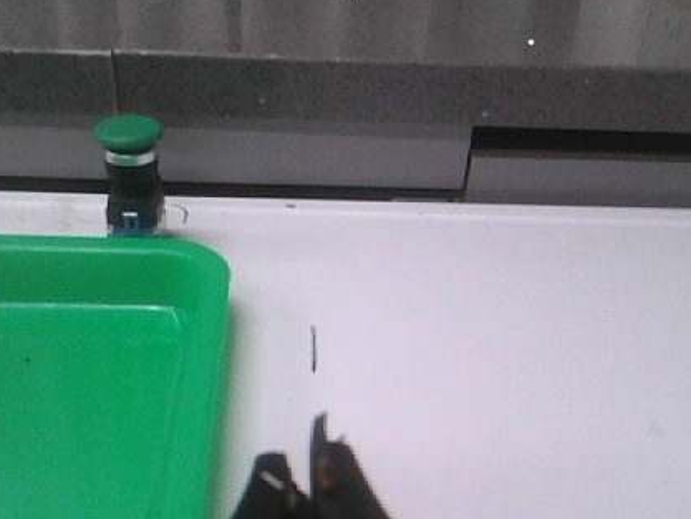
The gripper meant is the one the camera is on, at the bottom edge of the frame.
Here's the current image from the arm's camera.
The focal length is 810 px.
Q1. Compute the distance along the gripper's forward axis from the finger tips to the green button at (x=121, y=133).
A1. 13.5 inches

Q2. How far must the arm move sideways so the gripper is aligned with the green button at (x=121, y=133)?
A2. left: 3.8 inches

